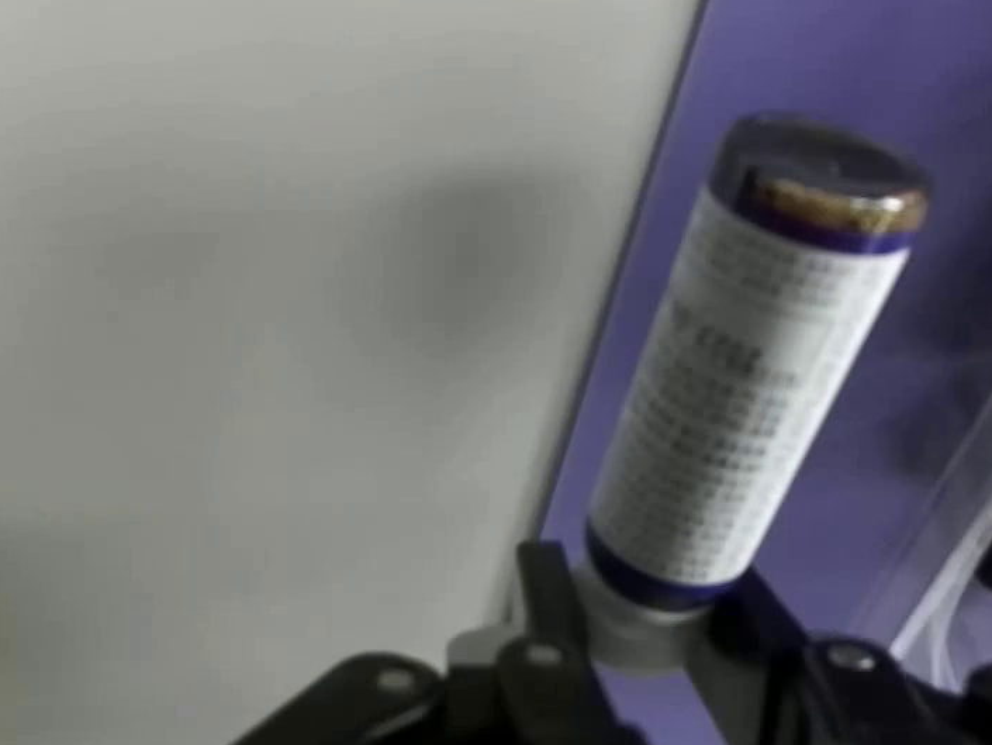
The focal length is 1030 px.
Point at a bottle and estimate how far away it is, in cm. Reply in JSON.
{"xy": [750, 386], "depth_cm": 12.6}
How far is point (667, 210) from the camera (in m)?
0.181
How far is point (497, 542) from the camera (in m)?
0.234
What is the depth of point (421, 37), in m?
0.167
